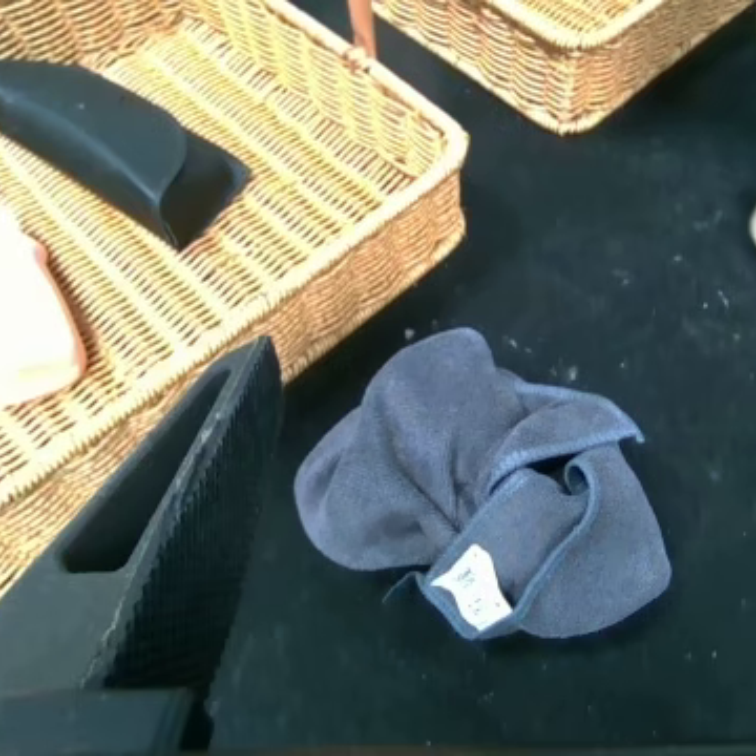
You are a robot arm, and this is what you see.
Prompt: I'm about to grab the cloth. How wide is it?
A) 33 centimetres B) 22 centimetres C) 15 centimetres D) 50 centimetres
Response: C

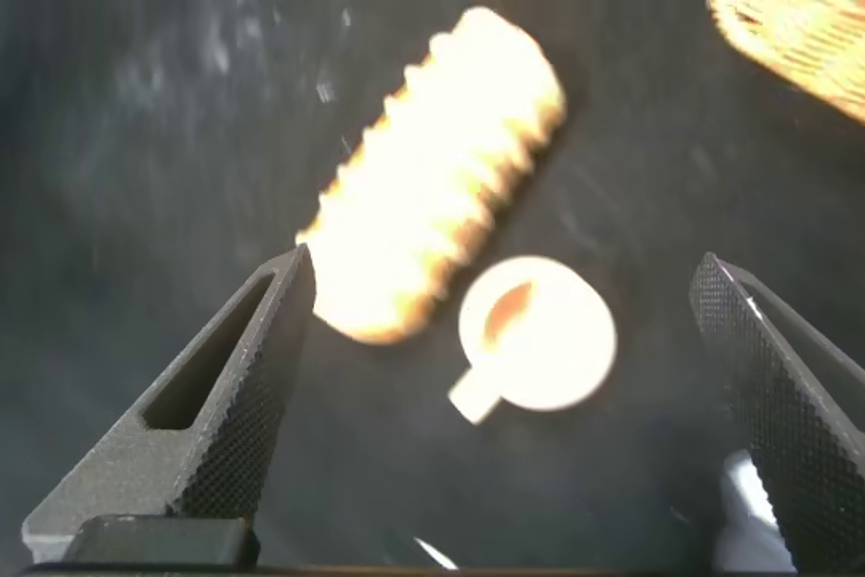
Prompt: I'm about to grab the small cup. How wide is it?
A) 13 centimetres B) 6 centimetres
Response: B

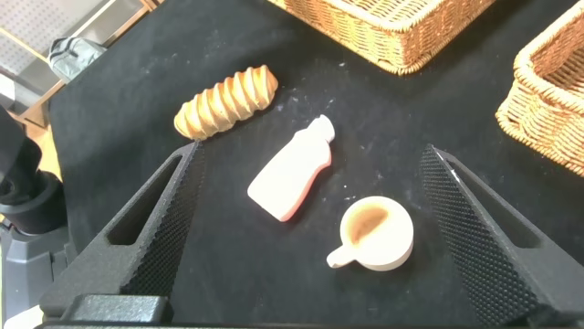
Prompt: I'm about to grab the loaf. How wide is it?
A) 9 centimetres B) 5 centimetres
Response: B

